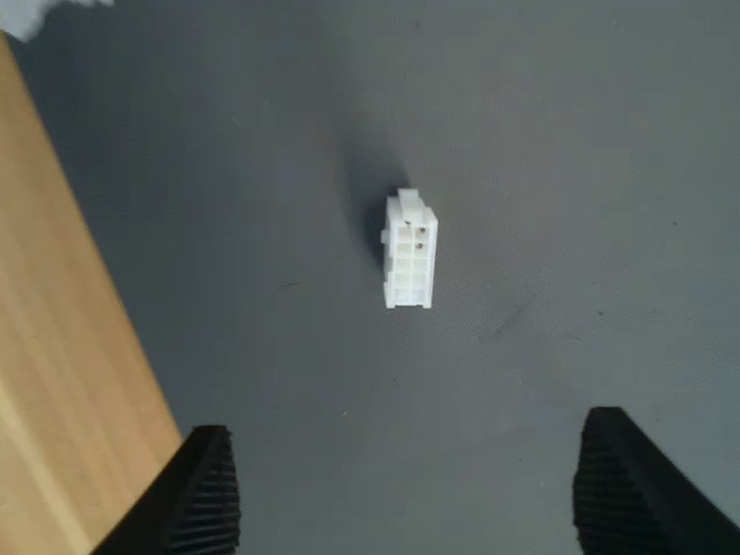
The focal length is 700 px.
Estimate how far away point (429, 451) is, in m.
0.228
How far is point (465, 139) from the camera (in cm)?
18.9
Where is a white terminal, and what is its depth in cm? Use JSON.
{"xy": [411, 252], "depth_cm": 17.9}
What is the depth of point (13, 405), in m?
0.212
